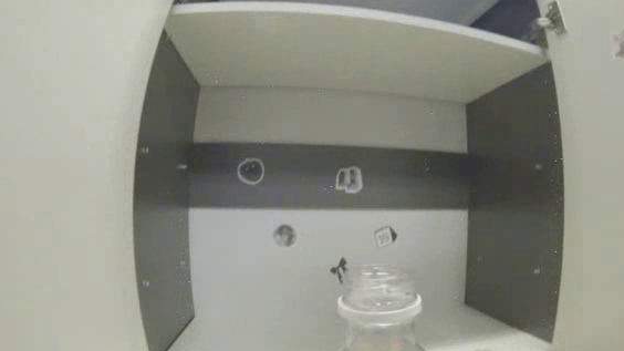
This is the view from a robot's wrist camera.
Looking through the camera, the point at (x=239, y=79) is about 60 centimeters away.
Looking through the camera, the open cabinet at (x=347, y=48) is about 47 centimeters away.
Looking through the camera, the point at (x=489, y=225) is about 56 centimeters away.
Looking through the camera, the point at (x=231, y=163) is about 61 centimeters away.
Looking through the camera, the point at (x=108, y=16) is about 23 centimeters away.
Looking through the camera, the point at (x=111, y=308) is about 25 centimeters away.
